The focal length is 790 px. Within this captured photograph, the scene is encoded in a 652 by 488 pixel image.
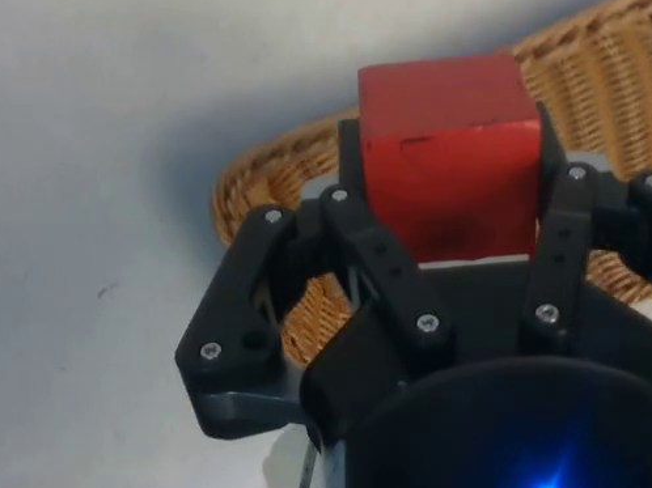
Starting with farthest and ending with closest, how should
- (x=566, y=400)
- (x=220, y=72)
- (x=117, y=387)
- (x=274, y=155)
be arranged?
(x=117, y=387) → (x=220, y=72) → (x=274, y=155) → (x=566, y=400)

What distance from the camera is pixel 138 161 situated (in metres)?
0.44

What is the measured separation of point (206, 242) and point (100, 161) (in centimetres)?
7.7

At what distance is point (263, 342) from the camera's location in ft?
0.49

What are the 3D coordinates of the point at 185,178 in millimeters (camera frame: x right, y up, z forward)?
(-79, 37, 451)

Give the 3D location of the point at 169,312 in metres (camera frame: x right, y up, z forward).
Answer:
(-0.097, -0.043, 0.500)

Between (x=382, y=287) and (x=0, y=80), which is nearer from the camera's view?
(x=382, y=287)

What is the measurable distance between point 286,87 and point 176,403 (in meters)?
0.24

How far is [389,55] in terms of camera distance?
42.9cm

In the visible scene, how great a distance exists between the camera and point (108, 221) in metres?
0.46

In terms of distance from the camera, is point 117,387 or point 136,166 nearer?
point 136,166

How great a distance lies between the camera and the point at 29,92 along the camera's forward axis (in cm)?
41.2

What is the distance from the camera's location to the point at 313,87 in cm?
43.2

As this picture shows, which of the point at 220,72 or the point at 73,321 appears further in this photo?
the point at 73,321

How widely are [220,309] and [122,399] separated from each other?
15.92 inches

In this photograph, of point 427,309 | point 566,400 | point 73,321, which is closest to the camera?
point 566,400

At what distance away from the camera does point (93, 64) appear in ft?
1.34

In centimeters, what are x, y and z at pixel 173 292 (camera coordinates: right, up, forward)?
(-9.4, -3.0, 49.2)

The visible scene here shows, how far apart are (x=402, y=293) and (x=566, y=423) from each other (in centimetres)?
4.1

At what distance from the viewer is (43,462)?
1.816 ft

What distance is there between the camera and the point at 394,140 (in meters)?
0.19

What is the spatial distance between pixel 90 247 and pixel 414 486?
388 mm

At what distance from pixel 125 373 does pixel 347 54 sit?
252 millimetres
